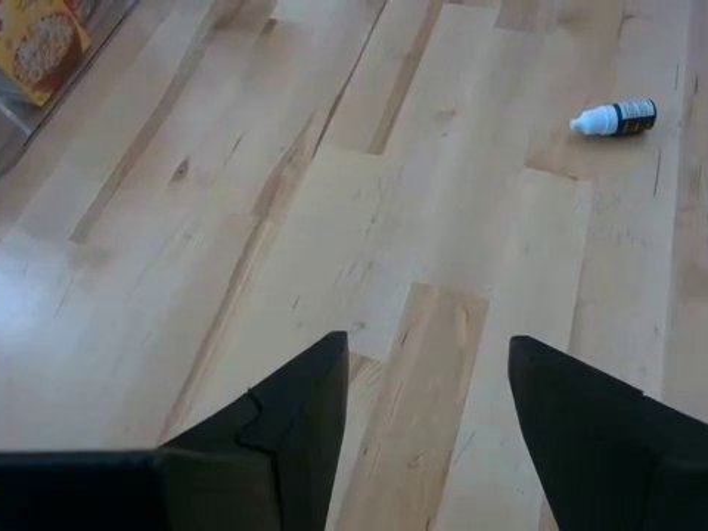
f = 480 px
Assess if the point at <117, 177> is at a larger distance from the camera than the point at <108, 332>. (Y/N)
Y.
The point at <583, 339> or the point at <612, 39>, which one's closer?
point at <583, 339>
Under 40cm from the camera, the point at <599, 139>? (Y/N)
Y.
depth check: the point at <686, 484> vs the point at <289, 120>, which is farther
point at <289, 120>
